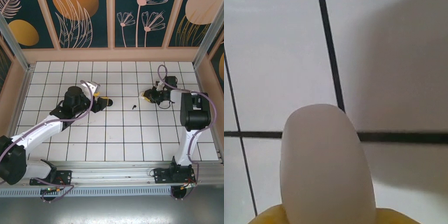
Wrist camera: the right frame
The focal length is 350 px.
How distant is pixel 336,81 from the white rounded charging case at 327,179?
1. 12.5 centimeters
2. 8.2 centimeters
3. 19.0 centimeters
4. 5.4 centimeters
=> 4
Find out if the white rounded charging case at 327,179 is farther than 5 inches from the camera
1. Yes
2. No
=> 2
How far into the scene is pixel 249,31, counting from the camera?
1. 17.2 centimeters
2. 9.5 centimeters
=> 1
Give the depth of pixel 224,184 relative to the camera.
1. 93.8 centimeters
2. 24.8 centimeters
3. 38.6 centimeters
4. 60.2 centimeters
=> 2
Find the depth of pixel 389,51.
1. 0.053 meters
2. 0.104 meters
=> 2
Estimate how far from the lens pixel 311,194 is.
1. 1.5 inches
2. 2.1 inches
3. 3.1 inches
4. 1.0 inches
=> 3
